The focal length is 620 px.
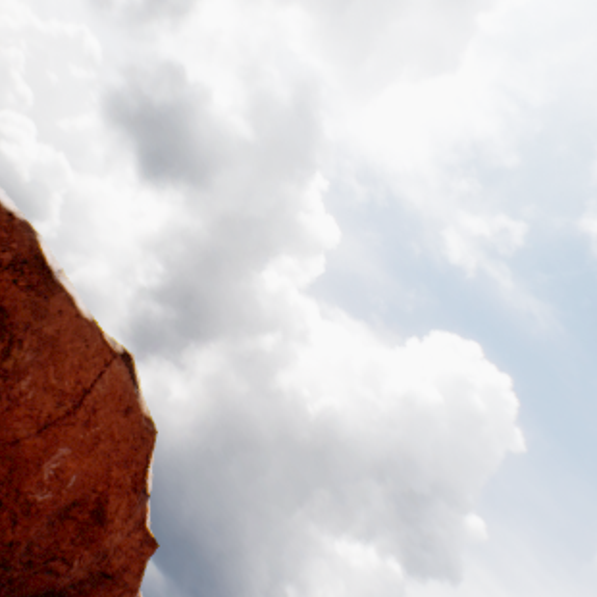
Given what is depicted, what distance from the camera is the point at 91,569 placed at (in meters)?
26.9

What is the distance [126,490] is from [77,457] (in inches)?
156

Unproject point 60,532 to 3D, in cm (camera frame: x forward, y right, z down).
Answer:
(2355, -862, 819)

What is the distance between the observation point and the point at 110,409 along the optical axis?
20686 mm

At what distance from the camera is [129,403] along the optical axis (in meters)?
21.5

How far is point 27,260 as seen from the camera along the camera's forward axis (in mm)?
16131

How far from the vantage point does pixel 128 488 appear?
2409cm

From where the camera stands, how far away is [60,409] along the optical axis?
19.2 meters

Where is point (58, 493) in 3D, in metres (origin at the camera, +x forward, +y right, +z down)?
(21.13, -7.86, 6.16)

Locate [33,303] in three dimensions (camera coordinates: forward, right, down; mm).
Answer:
(16559, -7069, 7)

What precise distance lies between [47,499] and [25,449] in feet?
8.23

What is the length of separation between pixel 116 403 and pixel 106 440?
1417 mm

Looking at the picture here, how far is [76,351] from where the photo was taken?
722 inches

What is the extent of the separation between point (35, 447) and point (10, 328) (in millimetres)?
4657

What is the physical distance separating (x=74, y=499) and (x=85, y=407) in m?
4.61

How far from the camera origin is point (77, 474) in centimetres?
2129

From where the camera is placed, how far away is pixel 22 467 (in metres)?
19.6

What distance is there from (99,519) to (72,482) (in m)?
3.46
